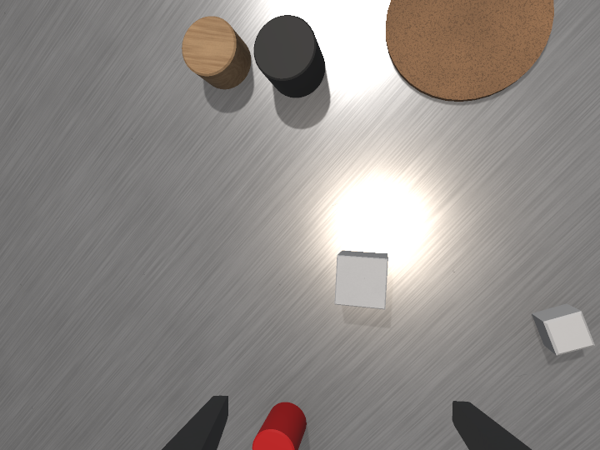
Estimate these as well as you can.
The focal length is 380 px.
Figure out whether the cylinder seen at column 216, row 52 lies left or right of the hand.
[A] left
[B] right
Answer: [A]
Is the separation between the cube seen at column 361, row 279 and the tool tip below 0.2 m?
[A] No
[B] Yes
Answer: [B]
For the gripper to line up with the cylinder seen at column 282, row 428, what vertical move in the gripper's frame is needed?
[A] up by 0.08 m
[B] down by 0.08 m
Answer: [B]
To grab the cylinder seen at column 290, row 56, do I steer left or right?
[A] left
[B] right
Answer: [A]
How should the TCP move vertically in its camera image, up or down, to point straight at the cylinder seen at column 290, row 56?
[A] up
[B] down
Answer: [A]
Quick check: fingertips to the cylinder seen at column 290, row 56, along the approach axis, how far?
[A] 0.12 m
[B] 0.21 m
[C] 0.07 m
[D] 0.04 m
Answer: [A]
